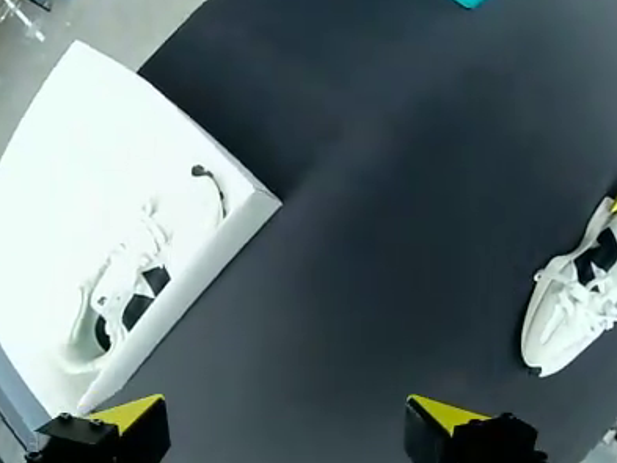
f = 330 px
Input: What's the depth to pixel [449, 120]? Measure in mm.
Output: It's roughly 374mm from the lens.
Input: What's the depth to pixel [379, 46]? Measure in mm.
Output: It's roughly 383mm from the lens.
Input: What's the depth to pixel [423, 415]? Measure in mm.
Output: It's roughly 86mm from the lens.
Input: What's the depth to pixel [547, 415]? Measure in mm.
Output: It's roughly 348mm from the lens.
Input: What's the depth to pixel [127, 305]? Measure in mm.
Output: It's roughly 313mm from the lens.
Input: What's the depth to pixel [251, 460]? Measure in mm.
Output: It's roughly 388mm from the lens.
